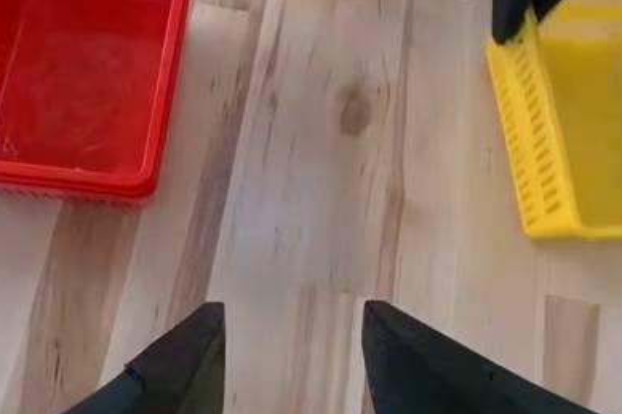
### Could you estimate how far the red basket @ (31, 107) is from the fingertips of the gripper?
24.4 cm.

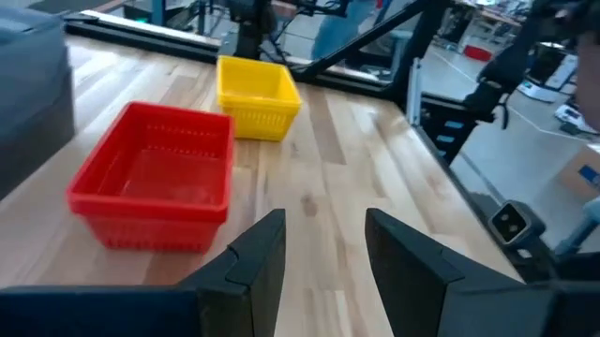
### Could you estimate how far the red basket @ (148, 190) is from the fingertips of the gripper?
27.0 cm.

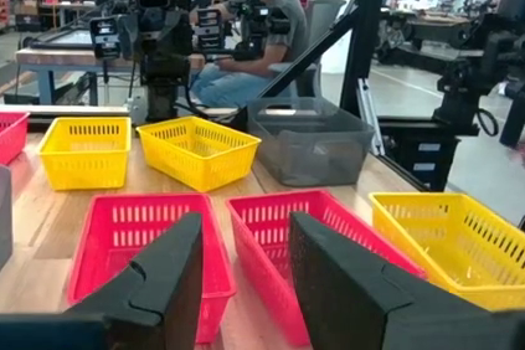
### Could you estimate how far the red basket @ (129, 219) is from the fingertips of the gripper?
31.4 cm.

